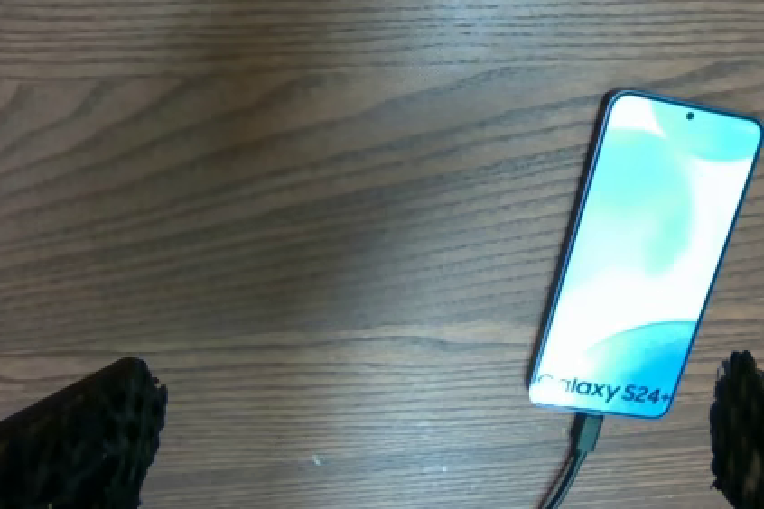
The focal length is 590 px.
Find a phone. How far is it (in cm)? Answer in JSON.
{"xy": [678, 148], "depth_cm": 26.1}
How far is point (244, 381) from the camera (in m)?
0.281
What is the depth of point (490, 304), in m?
0.283
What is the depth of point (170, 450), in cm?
28.7
